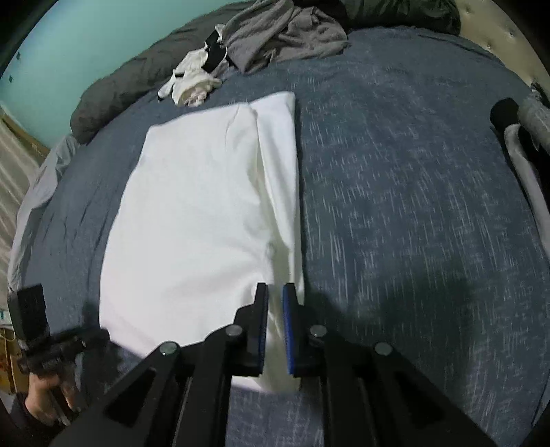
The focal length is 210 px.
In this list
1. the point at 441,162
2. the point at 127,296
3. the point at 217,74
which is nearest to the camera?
the point at 441,162

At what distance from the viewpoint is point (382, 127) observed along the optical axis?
0.185m

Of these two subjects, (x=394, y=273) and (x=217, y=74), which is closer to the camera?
(x=394, y=273)

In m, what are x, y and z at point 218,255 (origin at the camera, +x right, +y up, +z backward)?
(-0.044, -0.016, -0.165)

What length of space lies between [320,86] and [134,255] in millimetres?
345

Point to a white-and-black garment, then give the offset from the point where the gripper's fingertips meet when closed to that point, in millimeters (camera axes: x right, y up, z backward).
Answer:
(193, 82), offset (-174, 367, -210)

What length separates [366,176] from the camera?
169mm

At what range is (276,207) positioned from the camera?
0.555 feet

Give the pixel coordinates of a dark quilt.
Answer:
(113, 89)

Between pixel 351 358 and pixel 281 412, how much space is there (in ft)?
0.329

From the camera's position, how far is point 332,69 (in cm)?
27.0

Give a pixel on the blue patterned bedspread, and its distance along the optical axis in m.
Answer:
[413,206], 0.143 m

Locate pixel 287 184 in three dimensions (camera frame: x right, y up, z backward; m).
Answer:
(0.012, 0.045, -0.181)

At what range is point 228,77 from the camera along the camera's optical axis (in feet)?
1.210

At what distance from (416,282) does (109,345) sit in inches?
12.84

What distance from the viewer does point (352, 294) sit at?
5.39 inches

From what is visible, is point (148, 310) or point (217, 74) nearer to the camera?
point (148, 310)

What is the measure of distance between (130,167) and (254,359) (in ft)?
1.359

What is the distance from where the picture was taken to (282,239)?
0.156m

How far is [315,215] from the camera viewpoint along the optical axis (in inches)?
6.75

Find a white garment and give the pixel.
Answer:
(199, 213)
